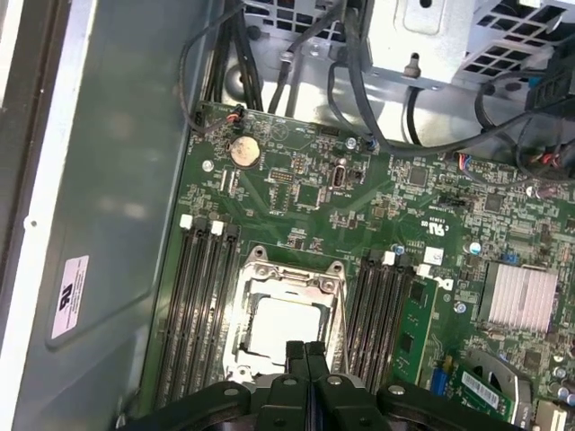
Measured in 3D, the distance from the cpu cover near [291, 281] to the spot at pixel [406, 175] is 11.0 cm.
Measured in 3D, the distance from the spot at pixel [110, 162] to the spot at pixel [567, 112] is 24.1 cm.
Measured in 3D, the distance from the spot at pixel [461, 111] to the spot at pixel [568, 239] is 12.1 cm.
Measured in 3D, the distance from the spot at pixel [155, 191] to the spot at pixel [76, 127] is 10.8 cm.
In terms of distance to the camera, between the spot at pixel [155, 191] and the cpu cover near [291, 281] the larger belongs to the cpu cover near [291, 281].
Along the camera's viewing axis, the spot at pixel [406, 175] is 25.2 cm out.
